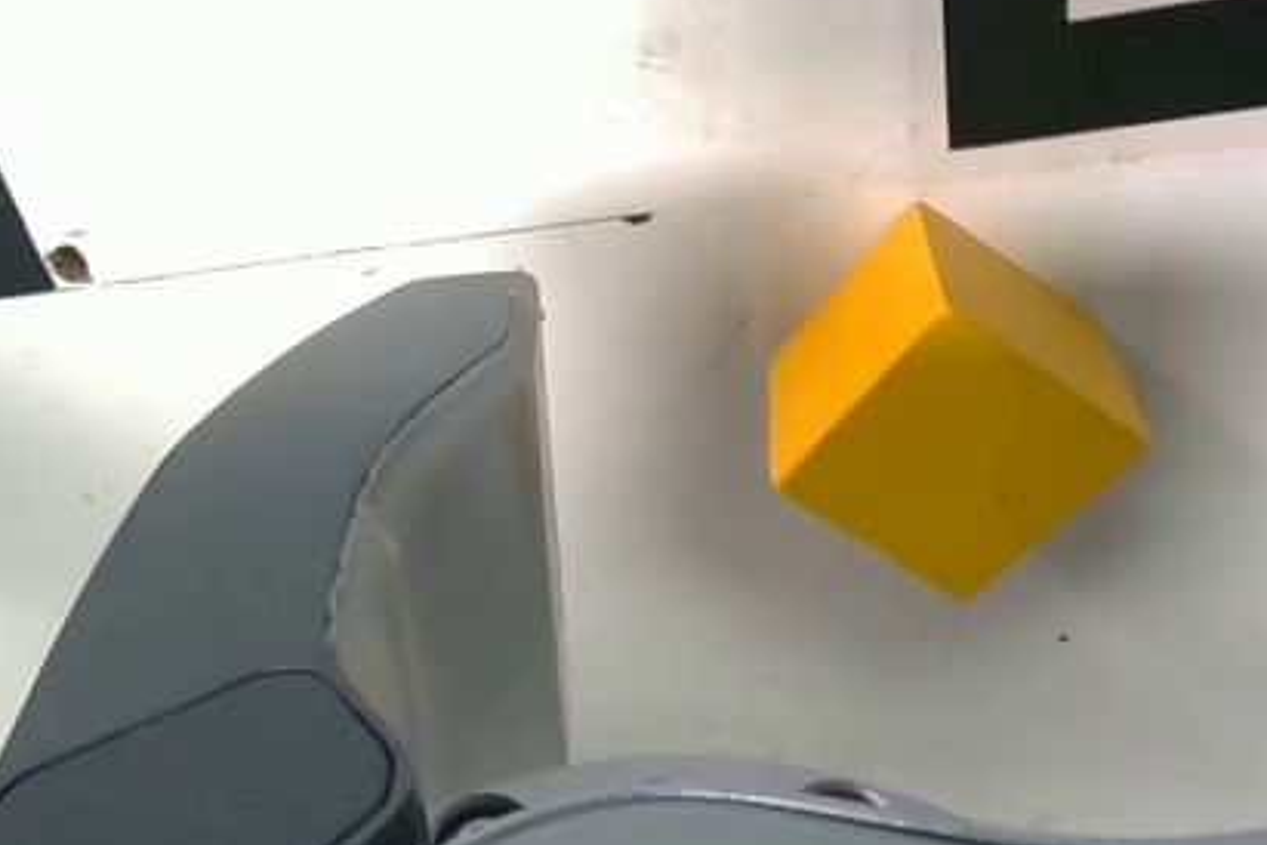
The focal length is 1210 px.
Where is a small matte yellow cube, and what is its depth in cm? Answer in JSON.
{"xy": [954, 408], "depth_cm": 17.6}
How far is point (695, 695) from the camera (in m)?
0.269
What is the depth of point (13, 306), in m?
0.241
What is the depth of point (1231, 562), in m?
0.229
